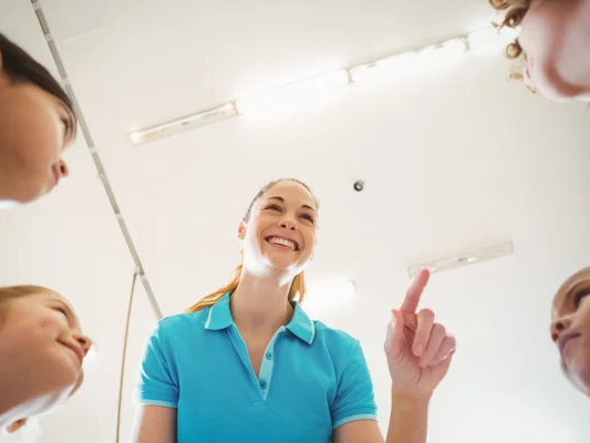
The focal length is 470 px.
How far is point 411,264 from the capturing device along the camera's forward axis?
2389mm

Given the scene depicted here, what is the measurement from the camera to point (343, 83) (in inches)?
73.2

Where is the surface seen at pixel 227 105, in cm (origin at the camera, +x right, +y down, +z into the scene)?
(-27, -46, 187)

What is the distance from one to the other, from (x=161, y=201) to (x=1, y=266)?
773 millimetres

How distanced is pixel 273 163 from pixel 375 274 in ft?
2.65

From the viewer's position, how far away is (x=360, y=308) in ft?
8.30

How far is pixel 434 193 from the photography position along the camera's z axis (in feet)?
7.23

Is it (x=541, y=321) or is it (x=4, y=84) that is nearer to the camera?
(x=4, y=84)

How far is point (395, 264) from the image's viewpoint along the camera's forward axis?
239 cm

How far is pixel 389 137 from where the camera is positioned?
2045 millimetres

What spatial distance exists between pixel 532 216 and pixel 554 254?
25 cm

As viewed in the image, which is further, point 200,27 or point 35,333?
point 200,27

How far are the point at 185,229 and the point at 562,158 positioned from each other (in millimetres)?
1777

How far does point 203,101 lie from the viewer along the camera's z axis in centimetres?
186

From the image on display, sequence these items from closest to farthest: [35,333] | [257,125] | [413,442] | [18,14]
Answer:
[35,333] < [413,442] < [18,14] < [257,125]

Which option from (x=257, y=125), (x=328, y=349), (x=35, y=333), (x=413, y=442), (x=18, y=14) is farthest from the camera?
(x=257, y=125)

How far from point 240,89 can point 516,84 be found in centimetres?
113

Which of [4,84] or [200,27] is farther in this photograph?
[200,27]

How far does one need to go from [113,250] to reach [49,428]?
122 centimetres

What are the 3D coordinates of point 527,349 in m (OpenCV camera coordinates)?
(1.28, 0.70, 2.61)

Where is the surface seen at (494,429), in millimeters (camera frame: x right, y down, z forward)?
(1215, 1267, 2894)

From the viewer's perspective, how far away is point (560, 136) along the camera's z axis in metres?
2.14

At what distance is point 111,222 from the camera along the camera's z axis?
2.08m
